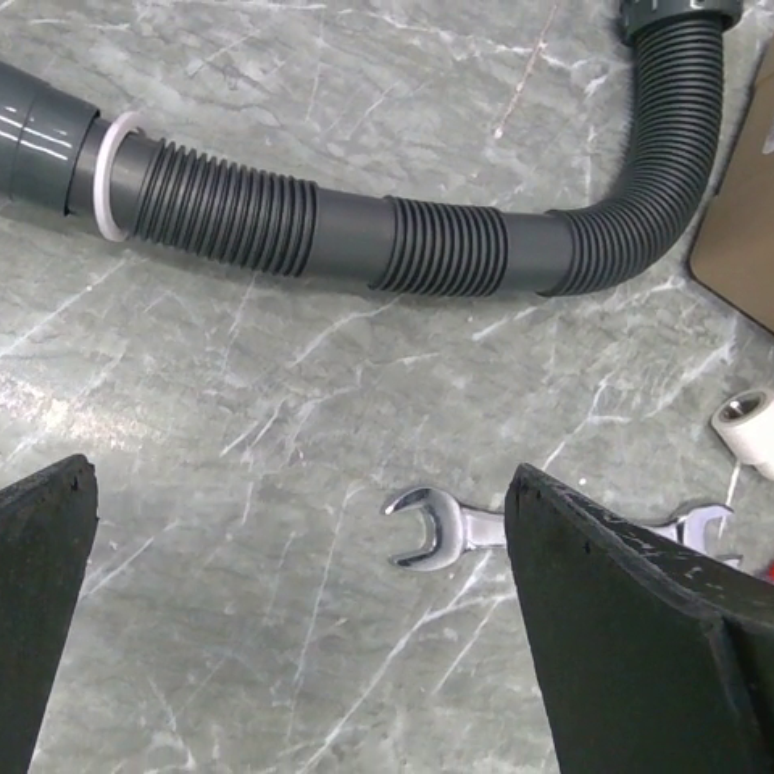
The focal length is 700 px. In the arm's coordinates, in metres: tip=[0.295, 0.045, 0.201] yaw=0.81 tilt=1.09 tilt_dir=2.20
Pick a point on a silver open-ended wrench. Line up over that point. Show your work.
Silver open-ended wrench: at (465, 528)
Spot straight below the gripper: (191, 493)
Offset right in the picture ≈ 0.139 m
Offset up in the picture ≈ -0.015 m
Picture right, in the arm's axes = (cos(yaw), sin(yaw)) = (cos(0.81), sin(0.81)) = (0.689, 0.724)
Picture up, in the arm's axes = (-sin(yaw), cos(yaw)) = (-0.724, 0.689)
Move = offset right * picture right + offset up * picture up = 0.139 * (0.689, 0.724) + (-0.015) * (-0.724, 0.689) = (0.107, 0.090) m
Goal = tip + move = (0.295, 0.045) + (0.107, 0.090) = (0.402, 0.135) m
Length of the move = sqrt(0.107^2 + 0.090^2) = 0.140 m
Lined up to begin with (within 0.02 m)? 0.140 >= 0.02, so no
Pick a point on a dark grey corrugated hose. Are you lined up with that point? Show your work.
Dark grey corrugated hose: at (24, 137)
Spot straight below the gripper: (191, 493)
Offset right in the picture ≈ -0.078 m
Offset up in the picture ≈ 0.137 m
Picture right, in the arm's axes = (cos(yaw), sin(yaw)) = (cos(0.81), sin(0.81)) = (0.689, 0.724)
Picture up, in the arm's axes = (-sin(yaw), cos(yaw)) = (-0.724, 0.689)
Move = offset right * picture right + offset up * picture up = -0.078 * (0.689, 0.724) + 0.137 * (-0.724, 0.689) = (-0.153, 0.038) m
Goal = tip + move = (0.295, 0.045) + (-0.153, 0.038) = (0.142, 0.083) m
Length of the move = sqrt((-0.153)^2 + 0.038^2) = 0.158 m
Lined up (within 0.02 m)? 0.158 >= 0.02, so no
